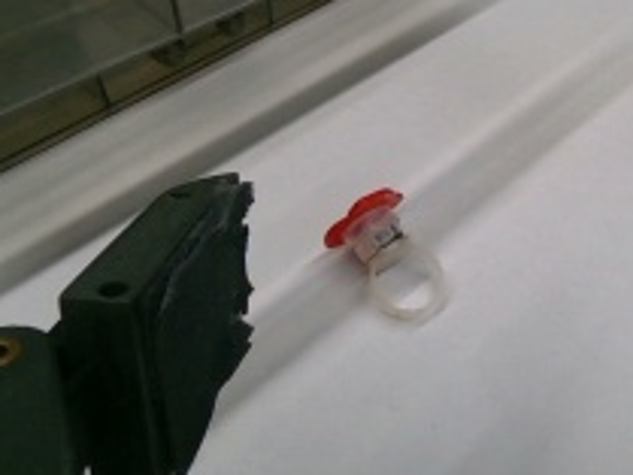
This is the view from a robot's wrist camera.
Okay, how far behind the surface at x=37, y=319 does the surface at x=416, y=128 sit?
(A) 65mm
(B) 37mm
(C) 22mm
B

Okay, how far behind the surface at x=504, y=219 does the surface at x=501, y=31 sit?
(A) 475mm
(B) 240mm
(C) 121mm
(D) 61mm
D

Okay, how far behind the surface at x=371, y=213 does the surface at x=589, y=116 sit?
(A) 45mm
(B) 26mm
A

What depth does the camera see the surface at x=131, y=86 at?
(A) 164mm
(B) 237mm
B

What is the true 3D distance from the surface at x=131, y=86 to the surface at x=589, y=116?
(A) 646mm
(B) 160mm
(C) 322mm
B

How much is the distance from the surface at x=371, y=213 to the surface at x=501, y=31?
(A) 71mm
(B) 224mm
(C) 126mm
C

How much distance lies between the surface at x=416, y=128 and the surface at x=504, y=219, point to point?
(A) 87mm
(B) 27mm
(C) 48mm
C

